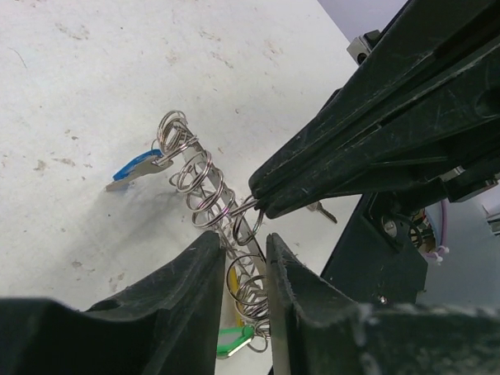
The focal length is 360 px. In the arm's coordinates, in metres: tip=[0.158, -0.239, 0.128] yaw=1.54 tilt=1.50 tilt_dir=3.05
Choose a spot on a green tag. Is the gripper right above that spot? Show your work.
Green tag: at (233, 337)
Going straight down, the gripper lands at: (242, 238)
Offset right in the image: about 0.077 m, ignoring height (the point only appears left of the landing spot because of the viewpoint)
Offset up in the image: about -0.009 m
Image right, in the arm's axes = (cos(yaw), sin(yaw)) = (cos(1.54), sin(1.54)) = (0.031, 1.000)
Image up, in the arm's axes = (-sin(yaw), cos(yaw)) = (-1.000, 0.031)
Move = offset right * image right + offset up * image up = 0.077 * (0.031, 1.000) + (-0.009) * (-1.000, 0.031) = (0.011, 0.077) m
Target = tip + move = (0.158, -0.239) + (0.011, 0.077) = (0.169, -0.162) m
Distance to move = sqrt(0.011^2 + 0.077^2) = 0.078 m
Lined up (within 0.02 m)? 0.078 >= 0.02, so no
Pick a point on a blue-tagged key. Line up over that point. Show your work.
Blue-tagged key: at (124, 176)
Going straight down, the gripper lands at: (242, 238)
Offset right in the image: about -0.029 m
Offset up in the image: about 0.080 m
Image right, in the arm's axes = (cos(yaw), sin(yaw)) = (cos(1.54), sin(1.54)) = (0.031, 1.000)
Image up, in the arm's axes = (-sin(yaw), cos(yaw)) = (-1.000, 0.031)
Move = offset right * image right + offset up * image up = -0.029 * (0.031, 1.000) + 0.080 * (-1.000, 0.031) = (-0.081, -0.027) m
Target = tip + move = (0.158, -0.239) + (-0.081, -0.027) = (0.077, -0.266) m
Distance to move = sqrt((-0.081)^2 + (-0.027)^2) = 0.085 m
Lined up to begin with (within 0.02 m)? 0.085 >= 0.02, so no
